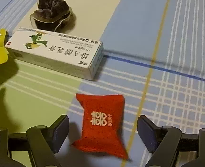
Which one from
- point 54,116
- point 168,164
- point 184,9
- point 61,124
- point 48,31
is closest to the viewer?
point 168,164

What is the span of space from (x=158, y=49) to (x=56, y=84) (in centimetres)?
12.8

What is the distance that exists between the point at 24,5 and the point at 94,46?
19.2 cm

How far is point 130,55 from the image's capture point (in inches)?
8.05

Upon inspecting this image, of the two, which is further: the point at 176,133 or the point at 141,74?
the point at 141,74

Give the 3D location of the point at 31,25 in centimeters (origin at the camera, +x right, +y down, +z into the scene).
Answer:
(-11.1, -8.9, 25.1)

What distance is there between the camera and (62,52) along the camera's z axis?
0.190 meters

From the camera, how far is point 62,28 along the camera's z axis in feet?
0.770

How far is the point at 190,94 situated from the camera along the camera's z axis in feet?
0.571

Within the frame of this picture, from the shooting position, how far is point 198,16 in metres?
0.223

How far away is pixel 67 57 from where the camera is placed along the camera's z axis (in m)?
0.185

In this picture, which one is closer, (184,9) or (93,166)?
(93,166)

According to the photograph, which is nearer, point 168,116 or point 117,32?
point 168,116

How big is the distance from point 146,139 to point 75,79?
11.3 centimetres

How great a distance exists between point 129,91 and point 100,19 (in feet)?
0.382

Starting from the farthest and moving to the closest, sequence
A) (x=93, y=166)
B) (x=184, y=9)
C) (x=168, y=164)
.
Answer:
(x=184, y=9) → (x=93, y=166) → (x=168, y=164)

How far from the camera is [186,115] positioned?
164 millimetres

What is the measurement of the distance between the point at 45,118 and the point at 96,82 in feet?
0.224

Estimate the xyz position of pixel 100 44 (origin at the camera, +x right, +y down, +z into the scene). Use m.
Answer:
(-0.002, -0.042, 0.191)

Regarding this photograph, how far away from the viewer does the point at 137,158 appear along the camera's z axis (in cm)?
15.1

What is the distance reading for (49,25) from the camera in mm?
218

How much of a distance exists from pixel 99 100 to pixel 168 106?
0.232 ft

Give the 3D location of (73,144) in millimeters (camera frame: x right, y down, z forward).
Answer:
(-25, 52, 143)
